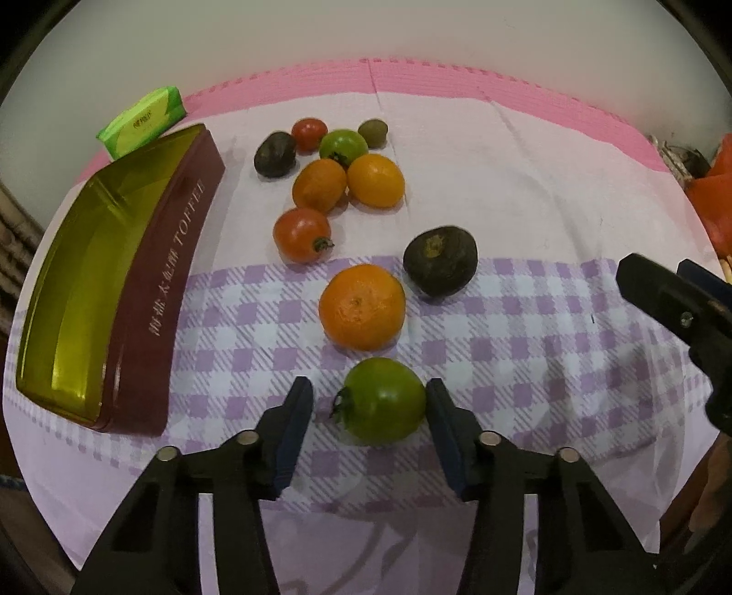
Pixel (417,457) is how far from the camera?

4.5 inches

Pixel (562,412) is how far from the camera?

4.8 inches

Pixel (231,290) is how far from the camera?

6.0 inches

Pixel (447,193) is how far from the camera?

7.1 inches

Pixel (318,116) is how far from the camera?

9.2 inches

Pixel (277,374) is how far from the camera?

5.2 inches

